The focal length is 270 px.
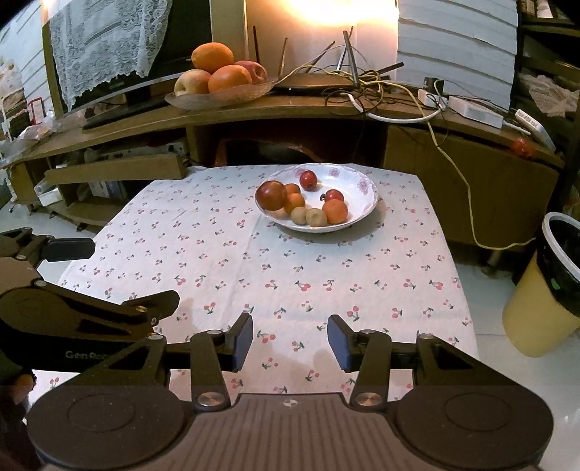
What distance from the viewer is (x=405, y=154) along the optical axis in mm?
461

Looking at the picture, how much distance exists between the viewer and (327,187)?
0.438 meters

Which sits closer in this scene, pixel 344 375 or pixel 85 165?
pixel 344 375

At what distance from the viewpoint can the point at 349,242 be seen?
350 millimetres

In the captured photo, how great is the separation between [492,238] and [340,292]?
18.31 inches

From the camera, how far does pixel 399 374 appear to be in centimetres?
21.2

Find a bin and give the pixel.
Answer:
[547,290]

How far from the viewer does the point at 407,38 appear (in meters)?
0.515

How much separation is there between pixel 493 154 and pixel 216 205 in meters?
0.544

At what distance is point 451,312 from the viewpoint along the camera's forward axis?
25.1 centimetres

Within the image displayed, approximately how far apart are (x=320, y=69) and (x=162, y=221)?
0.544m

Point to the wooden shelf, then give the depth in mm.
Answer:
(290, 112), 442 mm

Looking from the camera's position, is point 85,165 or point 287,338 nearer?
point 287,338

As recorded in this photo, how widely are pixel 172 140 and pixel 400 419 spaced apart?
0.647m

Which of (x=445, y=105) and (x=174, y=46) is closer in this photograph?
(x=445, y=105)

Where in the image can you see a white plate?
[366, 203]

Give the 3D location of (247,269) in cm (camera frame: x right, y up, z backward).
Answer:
(-5.6, -1.8, -32.8)

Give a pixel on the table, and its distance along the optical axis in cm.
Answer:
(254, 261), 33.8 cm

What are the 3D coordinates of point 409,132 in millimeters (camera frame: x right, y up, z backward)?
(219, 229, -430)

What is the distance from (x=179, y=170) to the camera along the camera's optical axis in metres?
0.514

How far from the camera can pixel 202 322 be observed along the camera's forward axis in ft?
0.898
